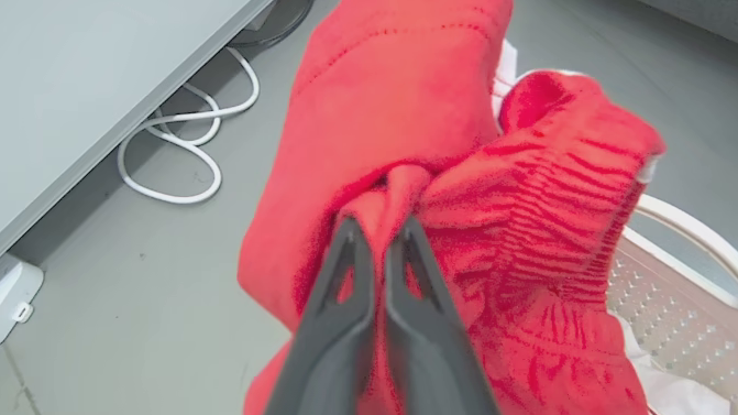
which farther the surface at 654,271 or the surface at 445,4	The surface at 654,271.
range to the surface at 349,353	0.07 meters.
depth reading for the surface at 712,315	0.30 meters.
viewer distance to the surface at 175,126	0.64 meters.
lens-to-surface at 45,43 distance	0.47 meters.
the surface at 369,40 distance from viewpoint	0.11 meters.
